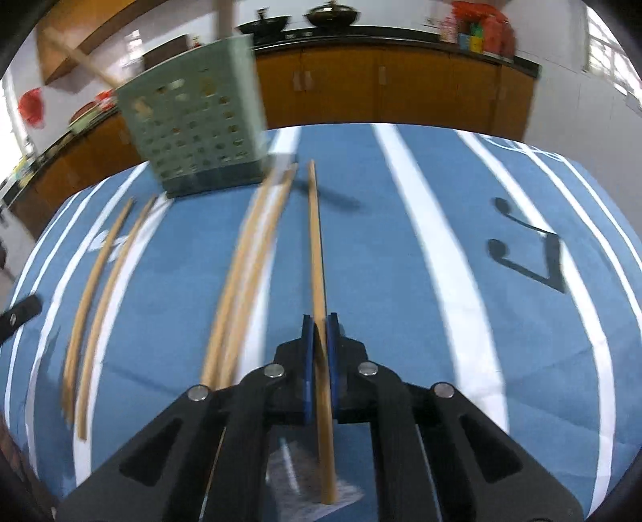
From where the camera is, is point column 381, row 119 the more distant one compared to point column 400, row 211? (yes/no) Yes.
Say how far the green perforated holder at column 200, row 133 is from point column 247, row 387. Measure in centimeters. 21.3 cm.
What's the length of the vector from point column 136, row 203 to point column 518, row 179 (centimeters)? 48.5 cm.
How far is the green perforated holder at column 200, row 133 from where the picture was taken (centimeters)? 18.3 cm.
